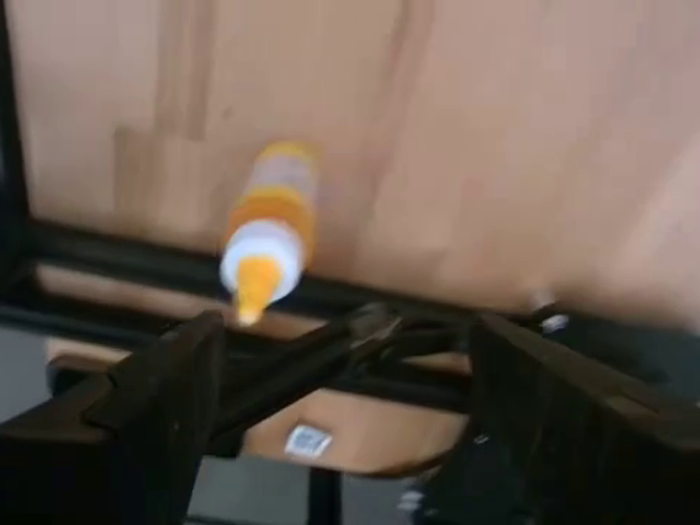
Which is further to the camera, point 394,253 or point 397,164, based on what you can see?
point 394,253

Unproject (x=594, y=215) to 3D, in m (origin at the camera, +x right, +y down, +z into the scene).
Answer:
(0.132, -0.026, 0.267)

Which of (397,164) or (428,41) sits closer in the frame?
(428,41)

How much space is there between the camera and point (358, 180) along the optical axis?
0.256m

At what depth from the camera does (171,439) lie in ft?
0.236

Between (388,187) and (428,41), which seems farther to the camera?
(388,187)

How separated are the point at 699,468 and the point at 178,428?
7.0cm

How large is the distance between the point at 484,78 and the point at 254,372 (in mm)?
174

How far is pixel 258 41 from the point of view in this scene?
8.61 inches

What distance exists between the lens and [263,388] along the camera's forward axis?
205mm

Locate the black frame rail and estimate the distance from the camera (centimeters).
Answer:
(105, 255), 25.8 centimeters

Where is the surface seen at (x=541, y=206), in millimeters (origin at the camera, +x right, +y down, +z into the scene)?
(103, -30, 264)

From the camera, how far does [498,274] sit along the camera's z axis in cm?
28.7

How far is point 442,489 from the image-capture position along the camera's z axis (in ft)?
1.145

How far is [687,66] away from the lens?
0.747ft

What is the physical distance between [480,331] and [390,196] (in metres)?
0.162

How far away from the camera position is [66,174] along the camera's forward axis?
0.825 ft

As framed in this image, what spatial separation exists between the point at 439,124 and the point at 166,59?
0.452 ft
